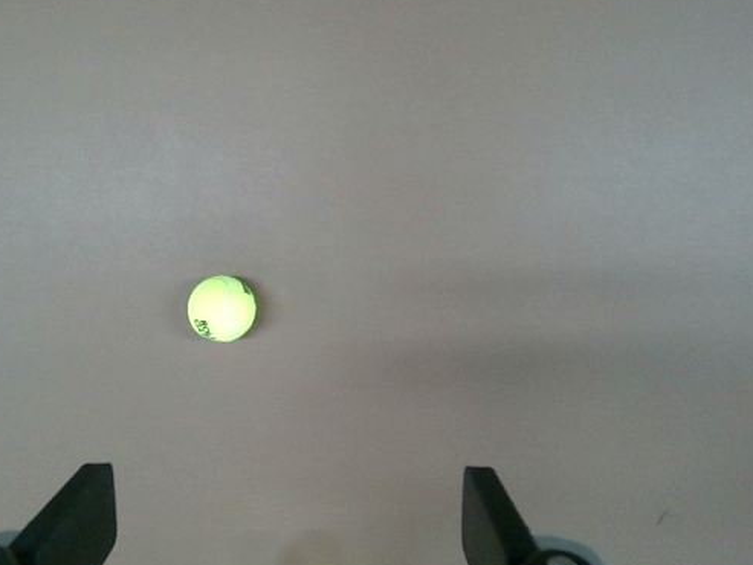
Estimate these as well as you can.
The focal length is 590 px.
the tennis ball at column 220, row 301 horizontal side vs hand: Left.
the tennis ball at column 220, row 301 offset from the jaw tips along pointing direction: 421 mm.
